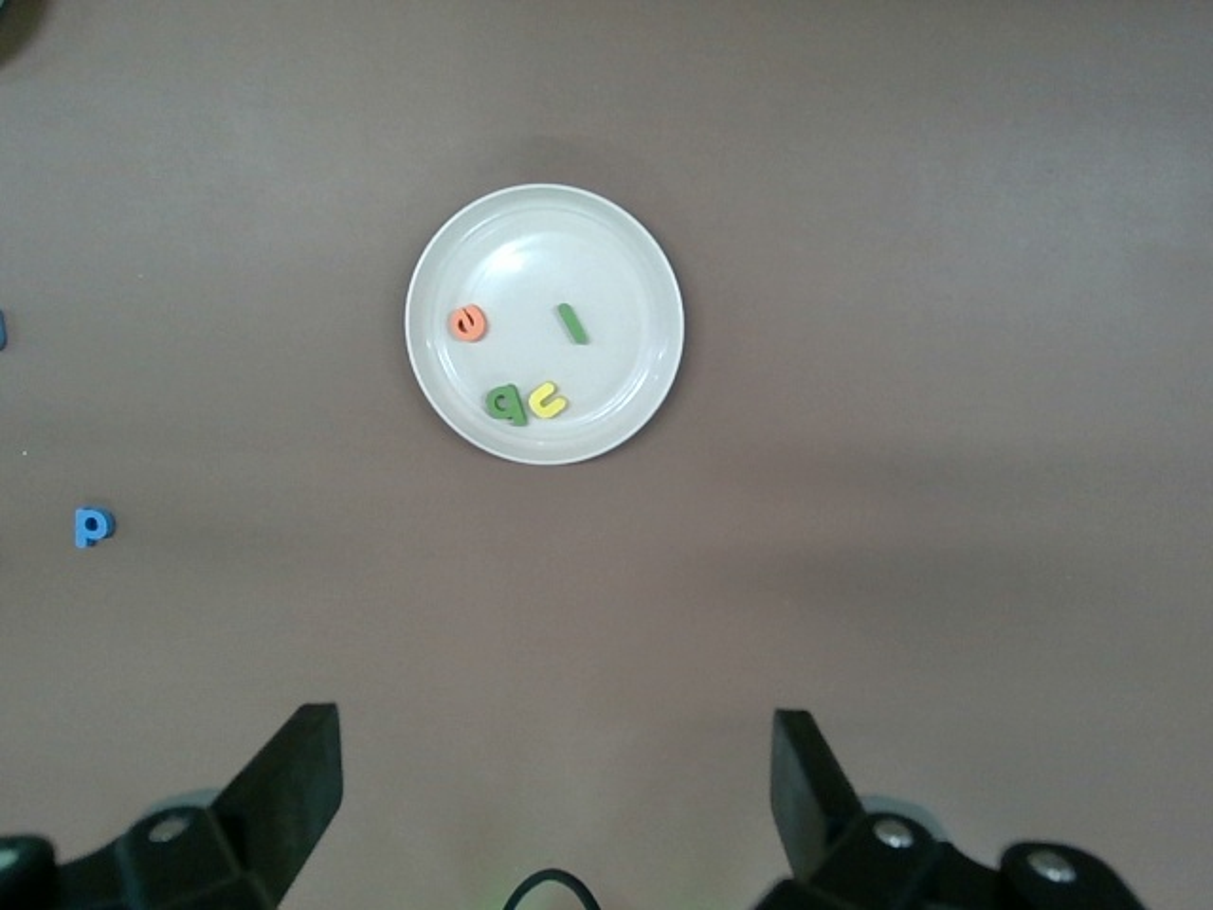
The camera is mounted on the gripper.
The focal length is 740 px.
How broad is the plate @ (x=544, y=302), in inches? That'd be about 7.8 inches.
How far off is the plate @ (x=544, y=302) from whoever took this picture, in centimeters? Maybe 53.9 centimeters.
